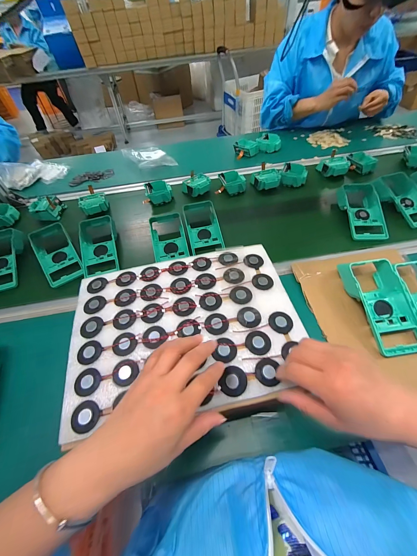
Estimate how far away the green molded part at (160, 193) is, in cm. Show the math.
Opposite edges: (145, 193), (172, 193)
Physical size ≈ 8.7 cm
Size in pixels = 172 - 145 = 27 px
Focal length ≈ 240 px
Depth = focal length · physical size / size in pixels = 240 · 8.7 / 27 = 77.3 cm
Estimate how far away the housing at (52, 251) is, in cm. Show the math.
Opposite edges: (43, 227), (69, 282)
Physical size ≈ 15.3 cm
Size in pixels = √((69 - 43)² + (282 - 227)²) = 61 px
Depth = focal length · physical size / size in pixels = 240 · 15.3 / 61 = 60.2 cm
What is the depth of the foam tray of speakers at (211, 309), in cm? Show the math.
Opposite edges: (64, 393), (308, 334)
Physical size ≈ 37.1 cm
Size in pixels = √((308 - 64)² + (393 - 334)²) = 251 px
Depth = focal length · physical size / size in pixels = 240 · 37.1 / 251 = 35.5 cm
